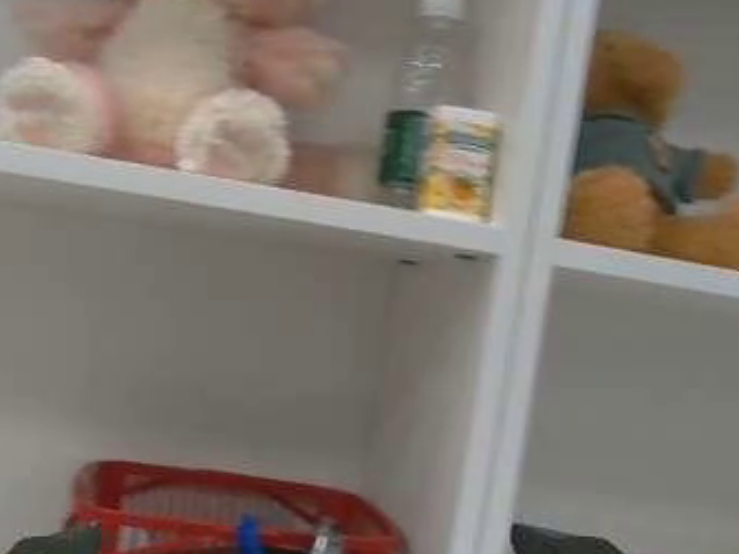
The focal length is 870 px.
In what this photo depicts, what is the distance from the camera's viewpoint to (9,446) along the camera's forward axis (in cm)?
71.8

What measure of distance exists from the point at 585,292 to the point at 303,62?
1.035 feet

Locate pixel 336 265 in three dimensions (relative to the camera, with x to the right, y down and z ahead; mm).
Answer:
(-31, -9, 792)

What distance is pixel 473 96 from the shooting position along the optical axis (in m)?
0.67

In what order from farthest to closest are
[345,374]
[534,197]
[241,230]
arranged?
[345,374], [241,230], [534,197]

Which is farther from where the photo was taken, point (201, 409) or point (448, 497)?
point (201, 409)

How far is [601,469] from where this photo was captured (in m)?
0.86

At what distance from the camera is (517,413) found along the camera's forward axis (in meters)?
0.58

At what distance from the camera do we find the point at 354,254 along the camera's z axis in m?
0.76

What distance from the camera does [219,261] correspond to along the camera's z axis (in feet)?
2.51

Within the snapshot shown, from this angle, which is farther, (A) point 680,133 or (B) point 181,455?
(A) point 680,133

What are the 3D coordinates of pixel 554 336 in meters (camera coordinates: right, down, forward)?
(0.174, 0.058, 0.846)

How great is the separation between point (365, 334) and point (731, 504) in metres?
0.41

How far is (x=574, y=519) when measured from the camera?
2.789 feet

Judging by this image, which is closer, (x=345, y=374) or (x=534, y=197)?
(x=534, y=197)

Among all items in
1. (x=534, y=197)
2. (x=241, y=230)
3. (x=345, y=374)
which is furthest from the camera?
(x=345, y=374)

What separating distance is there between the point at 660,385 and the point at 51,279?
58.5 cm

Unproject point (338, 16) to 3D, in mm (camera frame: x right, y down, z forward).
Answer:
(-29, -231, 791)

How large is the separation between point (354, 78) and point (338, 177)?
11.4 cm

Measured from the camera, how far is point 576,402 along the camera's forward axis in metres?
0.85

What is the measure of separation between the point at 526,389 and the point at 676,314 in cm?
35.2

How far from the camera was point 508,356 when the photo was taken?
579mm

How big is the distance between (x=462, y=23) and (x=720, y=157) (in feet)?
0.86
